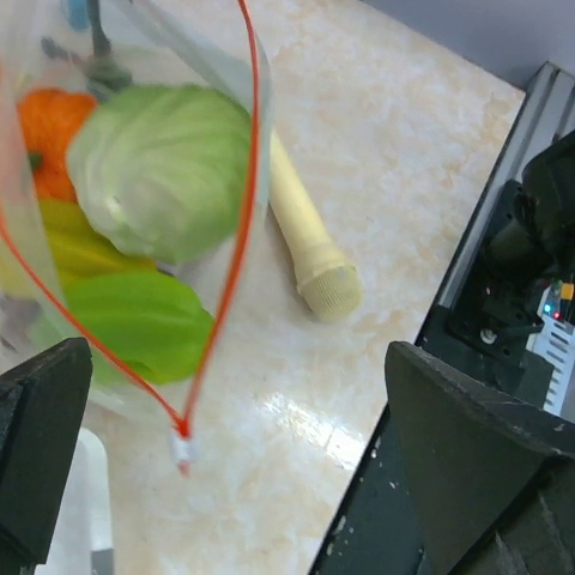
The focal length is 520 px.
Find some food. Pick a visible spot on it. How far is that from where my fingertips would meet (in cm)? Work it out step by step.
Where the fingertips would meet: pixel (233, 355), depth: about 14.9 cm
Food: pixel (159, 146), depth: about 22.8 cm
Forward = object depth - fingertip depth = 22.8 - 14.9 = 7.9 cm
Right of the fingertips: about -3.2 cm
Down from the fingertips: about -8.1 cm
Straight-line distance = sqrt(forward^2 + right^2 + down^2) = sqrt(7.9^2 + (-3.2)^2 + (-8.1)^2) = 11.8 cm
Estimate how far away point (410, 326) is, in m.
0.45
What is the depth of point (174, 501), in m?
0.36
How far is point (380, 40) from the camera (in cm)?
59.9
